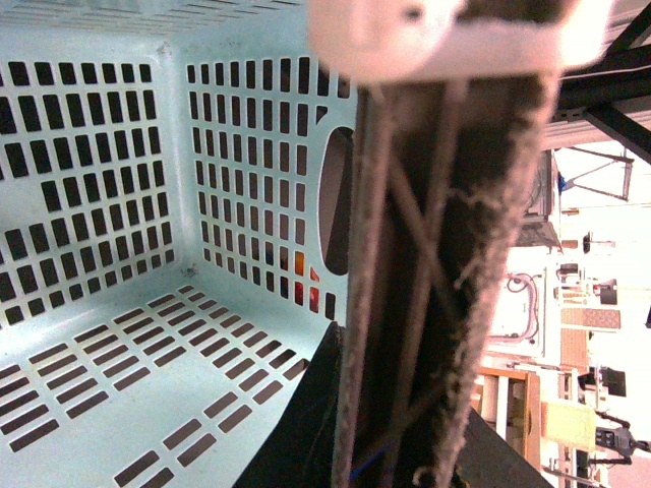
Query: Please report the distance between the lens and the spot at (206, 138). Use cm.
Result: That's 32.3 cm.
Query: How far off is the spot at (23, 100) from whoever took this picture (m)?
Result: Roughly 0.252 m from the viewpoint.
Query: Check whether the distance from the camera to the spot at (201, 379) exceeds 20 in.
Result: No.
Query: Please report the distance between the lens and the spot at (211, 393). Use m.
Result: Its depth is about 0.277 m.
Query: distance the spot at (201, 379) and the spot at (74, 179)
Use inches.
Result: About 6.7 in apart.
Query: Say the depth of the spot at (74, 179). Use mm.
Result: Roughly 289 mm from the viewpoint.
